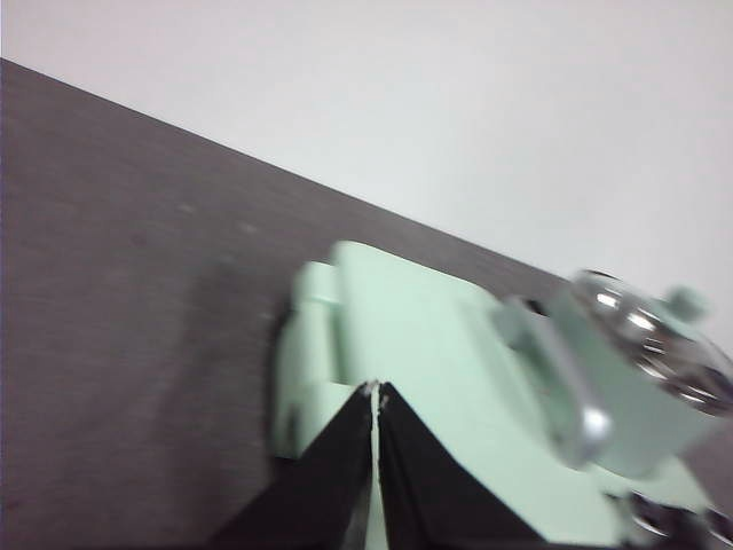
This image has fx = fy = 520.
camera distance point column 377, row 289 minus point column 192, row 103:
-273 mm
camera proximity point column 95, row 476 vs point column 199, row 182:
point column 95, row 476
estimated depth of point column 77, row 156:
500 mm
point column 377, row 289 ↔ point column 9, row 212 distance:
285 mm
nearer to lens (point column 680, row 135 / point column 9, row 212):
point column 9, row 212
